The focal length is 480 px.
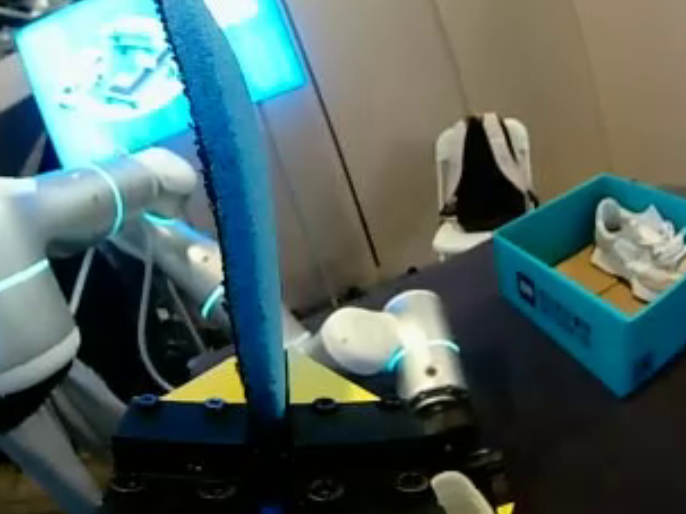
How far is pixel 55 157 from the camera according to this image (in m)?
1.689

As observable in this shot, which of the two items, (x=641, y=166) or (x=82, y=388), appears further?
(x=641, y=166)

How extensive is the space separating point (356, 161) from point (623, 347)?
5.721ft

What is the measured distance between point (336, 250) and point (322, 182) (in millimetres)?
350

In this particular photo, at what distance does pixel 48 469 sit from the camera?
3.430 ft

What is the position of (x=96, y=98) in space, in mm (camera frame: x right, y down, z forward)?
(-946, -593, 1583)

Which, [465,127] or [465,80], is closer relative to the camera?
[465,127]

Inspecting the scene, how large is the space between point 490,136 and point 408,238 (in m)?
0.708

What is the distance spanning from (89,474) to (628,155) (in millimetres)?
2815

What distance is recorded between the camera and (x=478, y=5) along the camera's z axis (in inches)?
76.48

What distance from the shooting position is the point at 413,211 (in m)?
2.307

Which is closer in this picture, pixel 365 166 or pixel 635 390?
pixel 635 390

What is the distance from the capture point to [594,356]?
62.3 cm

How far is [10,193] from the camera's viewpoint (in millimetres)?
340

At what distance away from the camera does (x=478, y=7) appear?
1.946 meters

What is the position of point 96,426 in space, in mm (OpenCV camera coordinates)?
(-711, 543, 1238)

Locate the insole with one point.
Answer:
(245, 232)

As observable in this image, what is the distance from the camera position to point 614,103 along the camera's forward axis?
7.087ft
